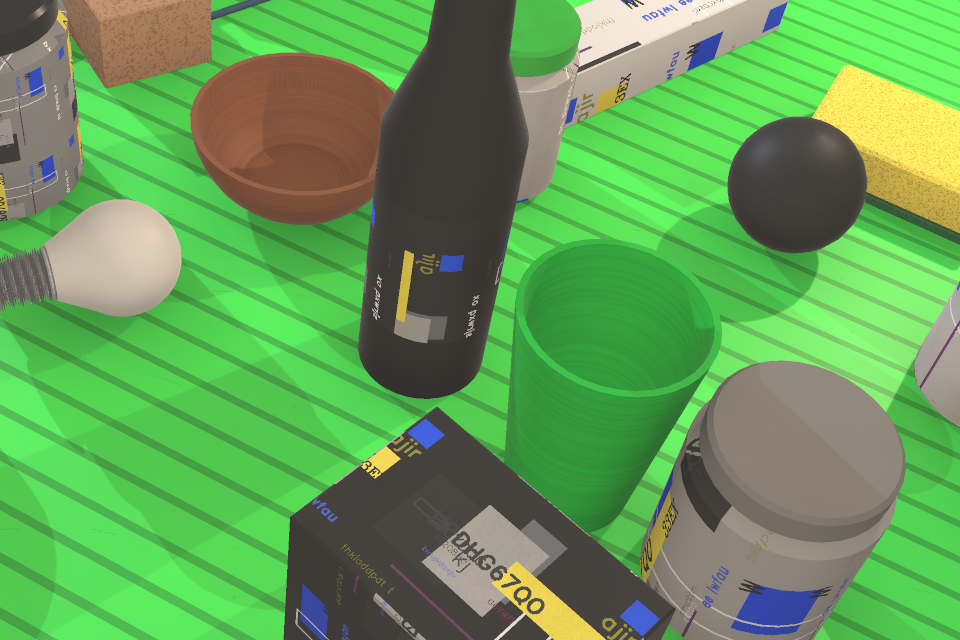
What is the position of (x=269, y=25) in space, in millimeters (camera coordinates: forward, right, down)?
(793, -124, -173)

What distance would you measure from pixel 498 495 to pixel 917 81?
55.5cm

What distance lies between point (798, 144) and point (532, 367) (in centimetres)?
24.0

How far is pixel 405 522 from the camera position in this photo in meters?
0.391

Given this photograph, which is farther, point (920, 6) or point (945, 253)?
point (920, 6)

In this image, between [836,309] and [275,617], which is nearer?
[275,617]

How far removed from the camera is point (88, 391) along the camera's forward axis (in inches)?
23.76

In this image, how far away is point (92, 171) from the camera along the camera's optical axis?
695 millimetres

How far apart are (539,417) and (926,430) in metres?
0.231

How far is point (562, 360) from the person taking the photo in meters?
0.589

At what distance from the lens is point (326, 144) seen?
72.2cm

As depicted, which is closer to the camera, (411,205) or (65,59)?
(411,205)

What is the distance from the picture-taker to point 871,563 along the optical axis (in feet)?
1.966

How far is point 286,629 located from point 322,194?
0.853 ft

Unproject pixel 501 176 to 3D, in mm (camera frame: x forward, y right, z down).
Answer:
(530, 8, -56)

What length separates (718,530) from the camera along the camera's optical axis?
1.649 ft

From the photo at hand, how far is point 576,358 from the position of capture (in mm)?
590
